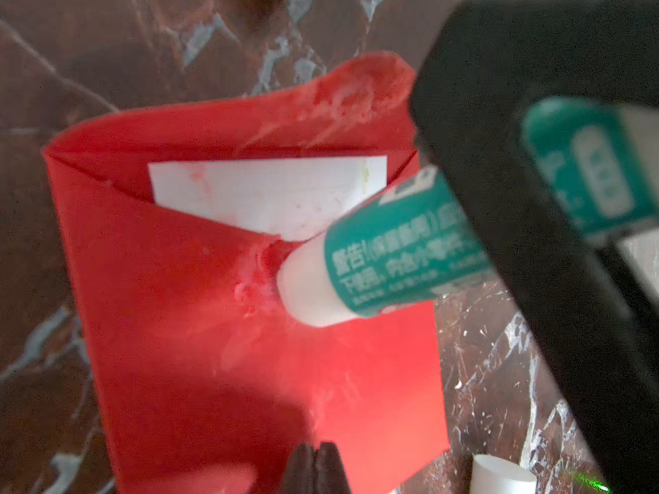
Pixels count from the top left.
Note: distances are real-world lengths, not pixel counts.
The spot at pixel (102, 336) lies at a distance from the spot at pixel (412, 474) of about 11.5 cm.
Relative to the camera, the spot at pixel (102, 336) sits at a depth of 6.6 cm.
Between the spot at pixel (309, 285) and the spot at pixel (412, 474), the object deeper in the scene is the spot at pixel (412, 474).
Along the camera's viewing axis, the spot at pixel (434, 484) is 13.6 cm out.
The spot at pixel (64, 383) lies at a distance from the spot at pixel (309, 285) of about 5.3 cm.
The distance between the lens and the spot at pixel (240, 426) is 8.3 cm.
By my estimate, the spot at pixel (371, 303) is 7.2 cm from the camera.
